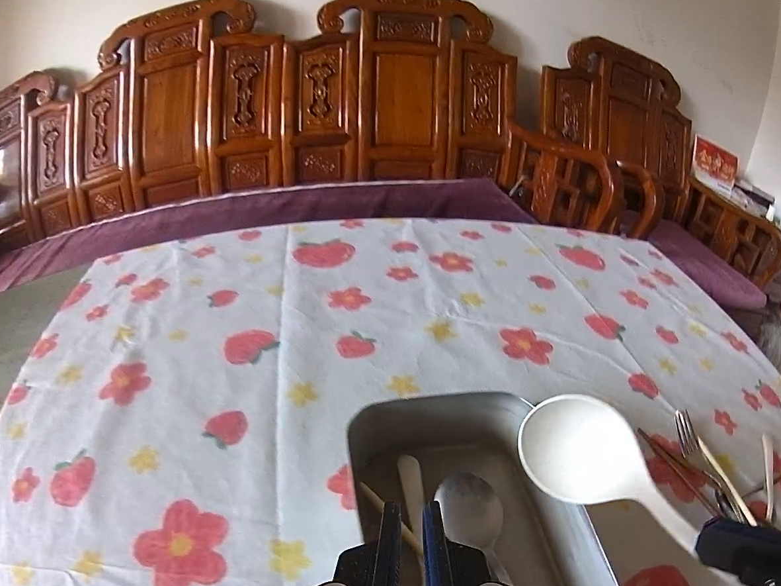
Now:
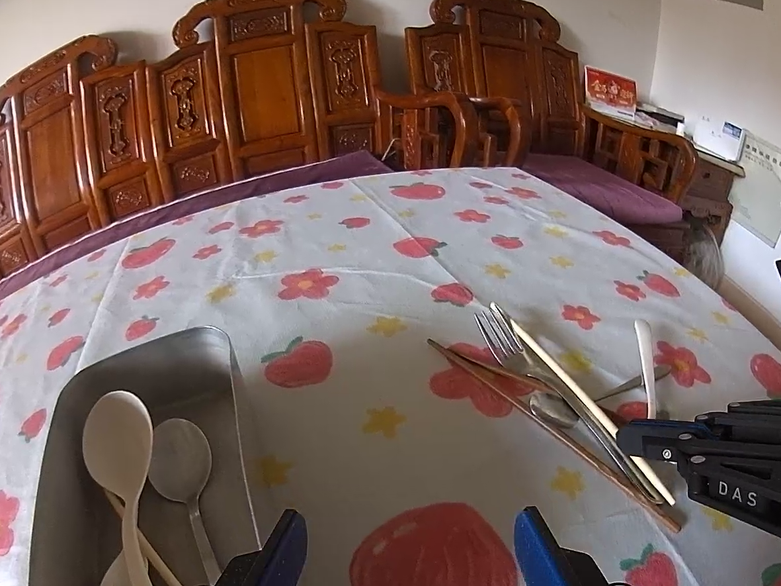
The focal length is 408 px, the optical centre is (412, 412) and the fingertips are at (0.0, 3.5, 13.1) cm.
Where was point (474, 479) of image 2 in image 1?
[677, 548]
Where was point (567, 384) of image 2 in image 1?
[727, 483]
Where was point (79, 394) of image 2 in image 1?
[365, 429]
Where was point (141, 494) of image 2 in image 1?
[424, 537]
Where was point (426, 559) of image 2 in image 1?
out of view
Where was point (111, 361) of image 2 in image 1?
[403, 402]
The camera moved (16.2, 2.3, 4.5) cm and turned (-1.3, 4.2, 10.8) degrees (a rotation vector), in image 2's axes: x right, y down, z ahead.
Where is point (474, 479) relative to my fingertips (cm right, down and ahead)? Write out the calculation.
Same point in image 1: (677, 548)
Lens distortion: too large to triangulate
Depth by eye ≈ 21.6 cm
Right of the camera = (x − centre x) × depth / focal length = (474 − 412) × 21.6 / 408 = 3.3 cm
Down from the camera = (y − centre y) × depth / focal length = (479 − 412) × 21.6 / 408 = 3.5 cm
From the fingertips = (right, down, depth) − fingertips = (3.3, 3.5, 21.6) − (0.0, 3.5, 13.1) = (3.3, 0.0, 8.5) cm
Between the fingers? no
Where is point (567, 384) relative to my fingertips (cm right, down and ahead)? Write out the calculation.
Same point in image 1: (727, 483)
Lens distortion: too large to triangulate
Depth by eye ≈ 25.4 cm
Right of the camera ≈ 10.2 cm
Down from the camera ≈ -1.9 cm
From the fingertips = (right, down, depth) − fingertips = (10.2, -1.9, 25.4) − (0.0, 3.5, 13.1) = (10.2, -5.4, 12.3) cm
Between the fingers? no
